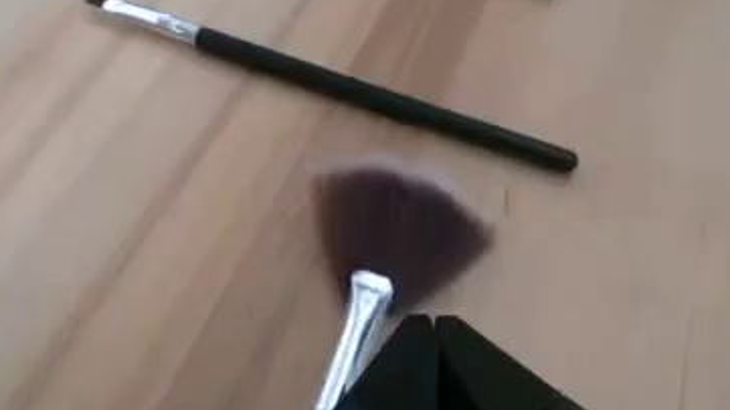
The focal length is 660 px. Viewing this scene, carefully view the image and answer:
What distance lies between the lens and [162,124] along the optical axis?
0.533 ft

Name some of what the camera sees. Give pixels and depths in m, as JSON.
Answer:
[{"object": "fan-tipped makeup brush", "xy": [401, 231], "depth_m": 0.147}]

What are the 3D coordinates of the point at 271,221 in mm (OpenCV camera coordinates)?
(-21, 4, 147)

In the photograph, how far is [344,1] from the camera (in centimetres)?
19.3

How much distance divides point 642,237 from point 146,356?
11.1cm

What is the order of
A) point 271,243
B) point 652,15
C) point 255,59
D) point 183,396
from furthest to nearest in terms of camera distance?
point 652,15 > point 255,59 > point 271,243 > point 183,396

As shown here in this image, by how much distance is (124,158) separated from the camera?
15.6 centimetres

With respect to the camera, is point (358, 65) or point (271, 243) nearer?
point (271, 243)

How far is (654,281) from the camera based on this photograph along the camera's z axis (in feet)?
0.467

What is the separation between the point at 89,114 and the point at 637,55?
0.148m

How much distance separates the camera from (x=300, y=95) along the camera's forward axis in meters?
0.170

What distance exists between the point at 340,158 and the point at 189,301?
0.163 ft

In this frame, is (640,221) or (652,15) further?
(652,15)

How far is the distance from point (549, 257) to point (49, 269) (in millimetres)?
108

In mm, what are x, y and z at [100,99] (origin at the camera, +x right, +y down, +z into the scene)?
(-66, -26, 166)

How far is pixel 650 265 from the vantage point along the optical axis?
14.5cm

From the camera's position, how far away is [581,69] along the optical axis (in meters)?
0.181

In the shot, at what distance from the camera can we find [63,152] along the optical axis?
15.6cm
